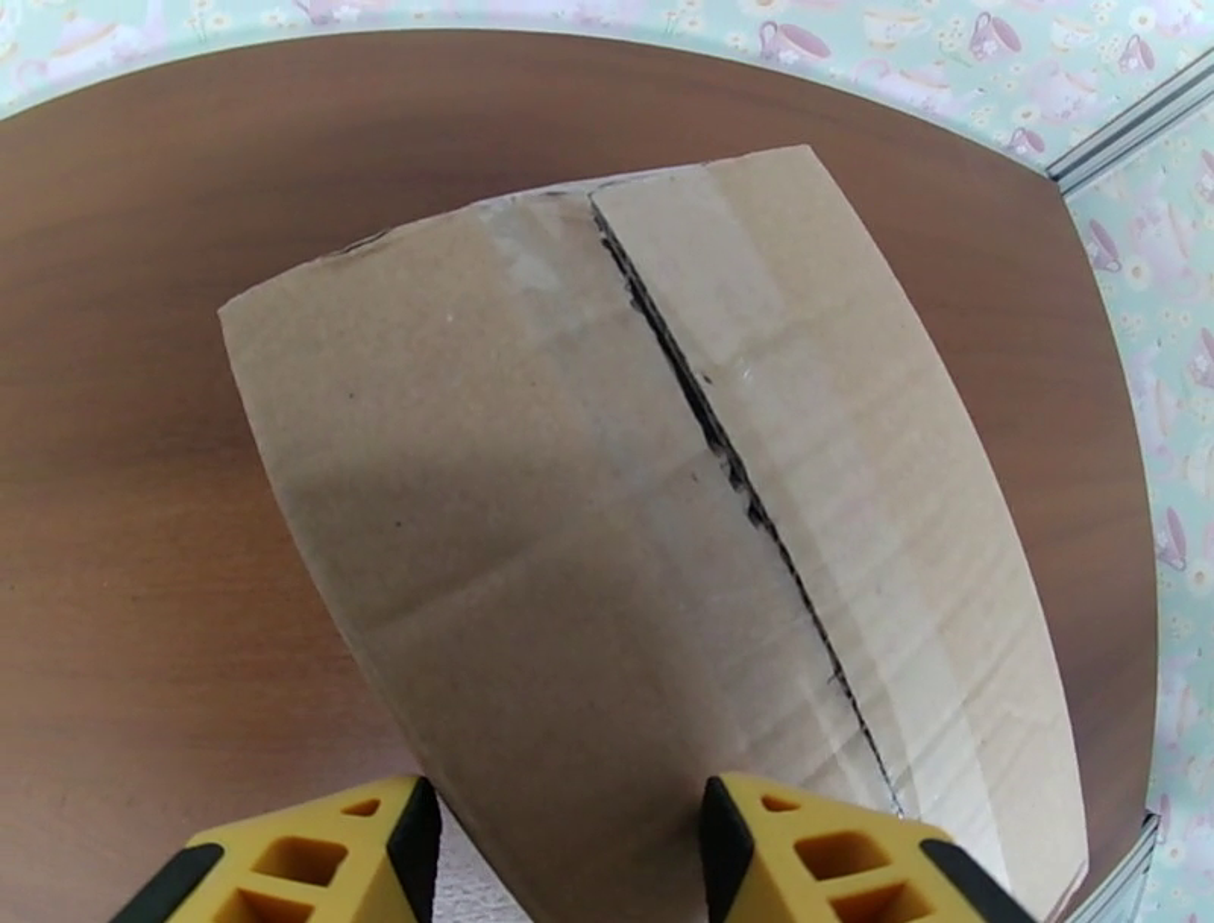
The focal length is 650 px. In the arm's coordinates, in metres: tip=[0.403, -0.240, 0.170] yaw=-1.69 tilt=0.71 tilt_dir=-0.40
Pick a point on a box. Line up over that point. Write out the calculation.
Box: pixel (607, 532)
Where the gripper would land: (591, 790)
Error right in the image ≈ 0.001 m
Error up in the image ≈ 0.040 m
Image right, in the arm's axes = (cos(yaw), sin(yaw)) = (cos(-1.69), sin(-1.69)) = (-0.119, -0.993)
Image up, in the arm's axes = (-sin(yaw), cos(yaw)) = (0.993, -0.119)
Move = error right × image right + error up × image up = 0.001 × (-0.119, -0.993) + 0.040 × (0.993, -0.119) = (0.040, -0.006) m
Target = tip + move = (0.403, -0.240) + (0.040, -0.006) = (0.443, -0.246) m
Distance to move = √(0.040² + (-0.006)²) = 0.040 m
Lined up already (within 0.02 m)? 0.040 ≥ 0.02, so no
